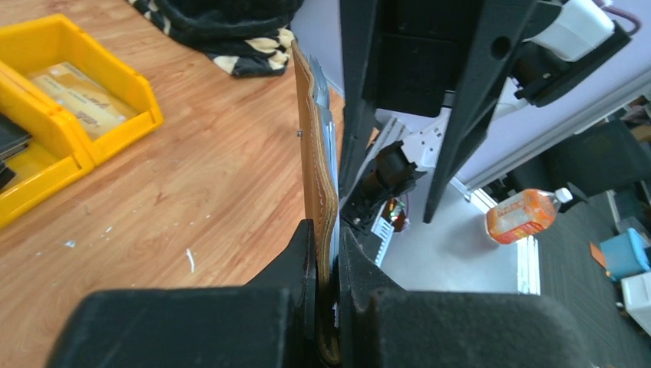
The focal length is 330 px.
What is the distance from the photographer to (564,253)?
2.935 meters

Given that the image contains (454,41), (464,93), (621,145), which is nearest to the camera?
(464,93)

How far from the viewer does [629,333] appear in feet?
9.212

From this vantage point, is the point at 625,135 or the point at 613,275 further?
the point at 613,275

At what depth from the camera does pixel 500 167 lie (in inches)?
33.84

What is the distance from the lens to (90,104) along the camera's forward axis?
18.01 inches

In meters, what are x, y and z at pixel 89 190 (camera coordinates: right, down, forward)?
(-0.313, 0.004, 0.424)

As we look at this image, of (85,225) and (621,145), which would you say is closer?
(85,225)

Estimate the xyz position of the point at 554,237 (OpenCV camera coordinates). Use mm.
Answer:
(2026, 453, 2977)

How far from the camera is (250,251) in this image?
50.1cm

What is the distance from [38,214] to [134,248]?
4.28 inches

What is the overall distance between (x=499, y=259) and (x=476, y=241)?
87 mm

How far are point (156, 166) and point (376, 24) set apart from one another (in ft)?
1.435

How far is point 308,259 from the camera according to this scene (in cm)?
9.9

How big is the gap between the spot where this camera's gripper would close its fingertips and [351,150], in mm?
39

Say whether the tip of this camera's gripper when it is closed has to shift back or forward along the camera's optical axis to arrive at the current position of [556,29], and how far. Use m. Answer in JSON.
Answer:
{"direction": "forward", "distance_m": 0.185}

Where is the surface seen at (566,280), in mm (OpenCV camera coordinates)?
(1946, 767, 2707)

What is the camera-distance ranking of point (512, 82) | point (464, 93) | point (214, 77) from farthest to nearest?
point (214, 77)
point (512, 82)
point (464, 93)

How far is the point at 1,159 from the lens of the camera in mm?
379

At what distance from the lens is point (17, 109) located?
379mm

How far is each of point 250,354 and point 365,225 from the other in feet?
2.046

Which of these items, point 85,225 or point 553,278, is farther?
point 553,278

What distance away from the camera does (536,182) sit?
7.564 ft

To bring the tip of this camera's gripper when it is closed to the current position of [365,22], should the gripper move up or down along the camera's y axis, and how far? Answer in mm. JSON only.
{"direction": "up", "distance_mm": 94}

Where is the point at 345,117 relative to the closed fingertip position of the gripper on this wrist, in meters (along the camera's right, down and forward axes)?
(0.008, -0.052, 0.011)

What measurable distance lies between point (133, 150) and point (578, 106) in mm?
863
